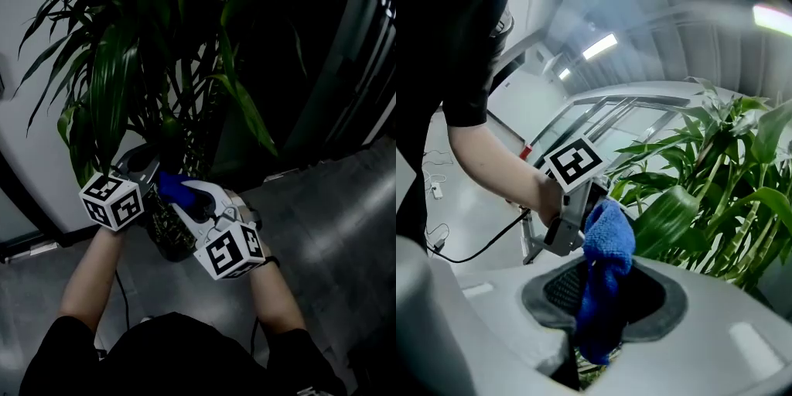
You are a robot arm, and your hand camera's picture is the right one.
- Checking: how far is the cloth near x=604, y=266 from my camera right now? In m, please.
= 0.077
- How far from the camera would you say point x=523, y=238 is? In m, please.
= 1.644
- So how far is point x=653, y=121 from point x=523, y=238? In m, please.
= 2.364
- Determine whether point x=563, y=219 is positioned at a distance of less than 0.2 metres from the camera. True or false?
= True
- Between point x=613, y=269 and the cloth near x=604, y=266, what's the distance? In m, please.
= 0.007
- Tell me which of point x=698, y=130 and point x=653, y=121 is more distant from the lens.
= point x=653, y=121
- Distance from camera: which is greater, point x=566, y=132 or point x=613, y=269?
= point x=566, y=132
- Work out how far point x=566, y=132 is from point x=698, y=130. In m, please.
= 2.470
